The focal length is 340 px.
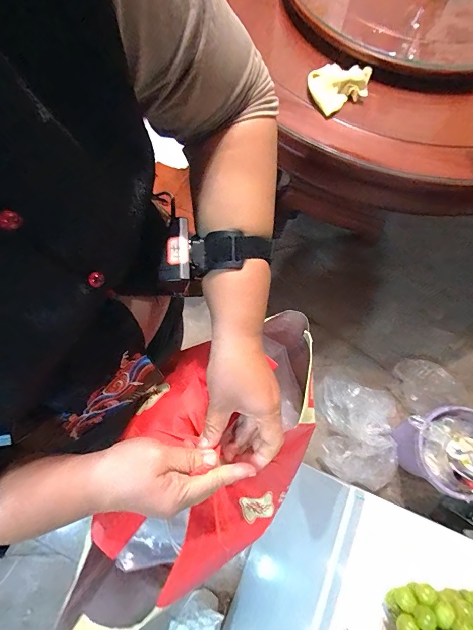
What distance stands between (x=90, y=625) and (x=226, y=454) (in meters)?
0.210

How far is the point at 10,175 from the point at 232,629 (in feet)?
4.036

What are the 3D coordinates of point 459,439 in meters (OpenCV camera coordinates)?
(0.662, 0.369, 1.017)

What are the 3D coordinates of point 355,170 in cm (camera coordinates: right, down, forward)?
(25.3, -30.8, 72.9)

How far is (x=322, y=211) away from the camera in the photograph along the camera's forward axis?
1.384 m

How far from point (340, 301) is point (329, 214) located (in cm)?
35.4

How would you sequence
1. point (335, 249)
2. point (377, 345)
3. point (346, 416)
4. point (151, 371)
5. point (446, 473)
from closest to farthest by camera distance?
point (151, 371), point (446, 473), point (346, 416), point (377, 345), point (335, 249)

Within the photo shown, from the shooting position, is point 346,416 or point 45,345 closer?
point 45,345

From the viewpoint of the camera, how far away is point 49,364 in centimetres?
30.1

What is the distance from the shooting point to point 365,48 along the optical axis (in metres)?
0.712

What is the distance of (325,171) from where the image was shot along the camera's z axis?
0.759 meters

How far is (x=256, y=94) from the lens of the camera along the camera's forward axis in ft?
1.020

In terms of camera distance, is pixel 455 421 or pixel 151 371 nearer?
pixel 151 371

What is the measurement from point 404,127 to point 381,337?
829 mm

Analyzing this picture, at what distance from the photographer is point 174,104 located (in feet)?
0.898

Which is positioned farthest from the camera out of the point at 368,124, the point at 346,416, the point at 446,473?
the point at 346,416

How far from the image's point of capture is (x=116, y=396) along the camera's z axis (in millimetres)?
377

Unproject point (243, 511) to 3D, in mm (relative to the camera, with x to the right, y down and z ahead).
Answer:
(8, 242, 422)

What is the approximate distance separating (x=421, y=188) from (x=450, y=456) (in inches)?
29.40

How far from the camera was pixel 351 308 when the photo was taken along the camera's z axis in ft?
4.664

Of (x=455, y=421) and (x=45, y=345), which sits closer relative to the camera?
(x=45, y=345)

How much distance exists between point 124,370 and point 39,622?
1.314 metres

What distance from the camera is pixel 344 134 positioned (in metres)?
0.705
